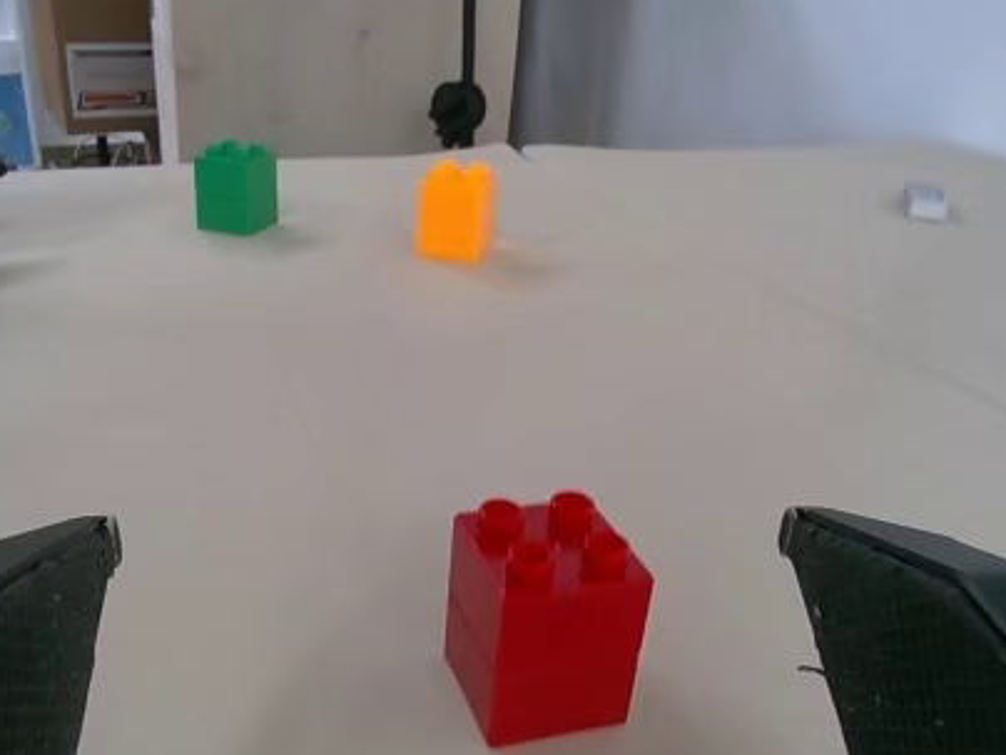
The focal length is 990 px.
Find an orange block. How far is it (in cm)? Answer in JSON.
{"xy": [456, 193], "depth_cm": 47.1}
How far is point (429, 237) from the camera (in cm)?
48.4
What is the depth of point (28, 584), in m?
0.080
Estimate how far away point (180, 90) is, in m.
1.066
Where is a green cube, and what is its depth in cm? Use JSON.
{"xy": [235, 175], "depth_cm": 49.6}
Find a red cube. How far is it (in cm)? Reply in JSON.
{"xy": [551, 594], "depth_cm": 18.2}
